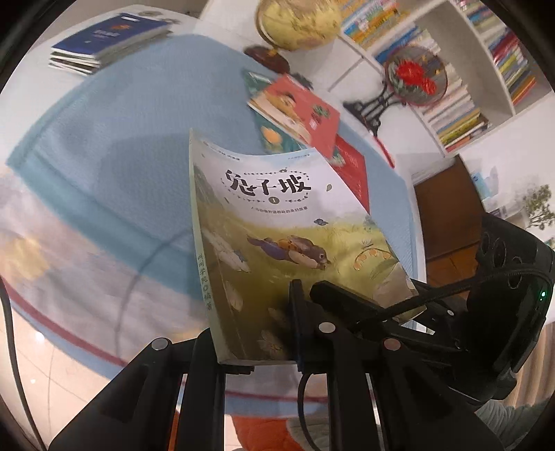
**Question:** depth from camera for point (419, 223)
**Answer:** 22.5 inches

**Question:** Could you estimate how far point (299, 59) is from the camera?
**Answer:** 19.1 inches

**Question:** How far does point (313, 141) sit from point (419, 223)?
**Answer:** 18.9 inches

